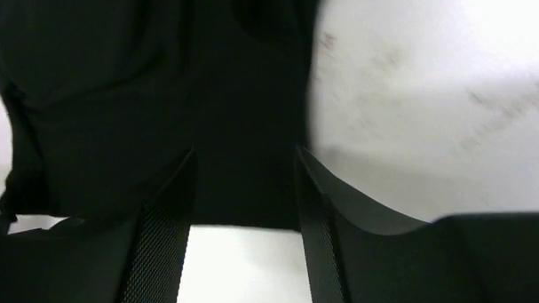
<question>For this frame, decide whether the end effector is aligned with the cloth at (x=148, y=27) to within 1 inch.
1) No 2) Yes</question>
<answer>1</answer>
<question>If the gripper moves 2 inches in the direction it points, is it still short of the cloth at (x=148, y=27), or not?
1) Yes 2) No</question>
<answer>1</answer>
